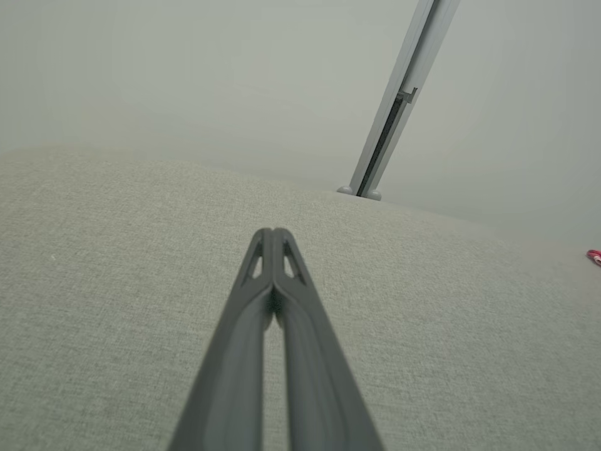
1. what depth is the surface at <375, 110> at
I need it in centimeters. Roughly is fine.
That's 75 cm.
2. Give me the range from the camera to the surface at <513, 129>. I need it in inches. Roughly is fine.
Its depth is about 31 in.
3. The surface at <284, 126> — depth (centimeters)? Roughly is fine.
It's about 77 cm away.
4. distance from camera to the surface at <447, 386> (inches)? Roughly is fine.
Roughly 9 in from the viewpoint.
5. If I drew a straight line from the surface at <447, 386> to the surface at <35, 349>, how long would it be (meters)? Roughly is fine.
About 0.27 m.
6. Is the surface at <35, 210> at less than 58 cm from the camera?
Yes
